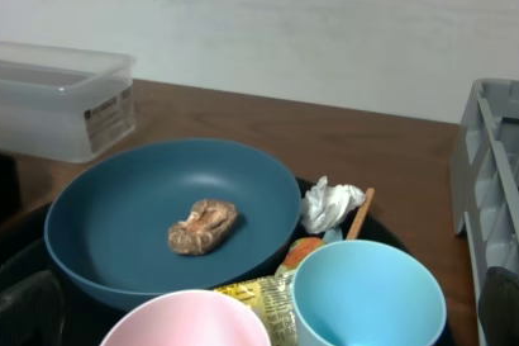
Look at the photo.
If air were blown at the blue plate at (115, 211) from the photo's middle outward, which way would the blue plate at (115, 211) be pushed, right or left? Left.
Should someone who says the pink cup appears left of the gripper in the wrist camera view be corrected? No.
